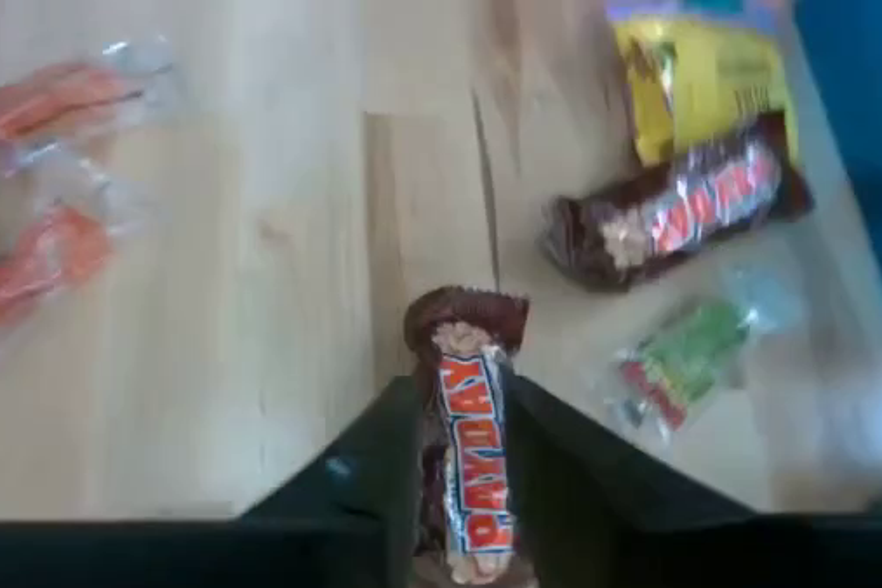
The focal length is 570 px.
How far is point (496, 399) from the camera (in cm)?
16.1
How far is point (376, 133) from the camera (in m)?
0.211
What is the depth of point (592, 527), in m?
0.069
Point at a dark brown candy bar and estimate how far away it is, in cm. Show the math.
Pixel: (726, 188)
Edge pixels: (657, 166), (694, 254)
Span in the image = √((694 − 657)² + (254 − 166)²) = 95 px
Physical span ≈ 3.3 cm
Distance from the camera = focal length × physical span ÷ span in the image = 570 × 3.3 ÷ 95 = 19.8 cm
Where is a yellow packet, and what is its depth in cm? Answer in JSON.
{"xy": [703, 63], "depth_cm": 22.5}
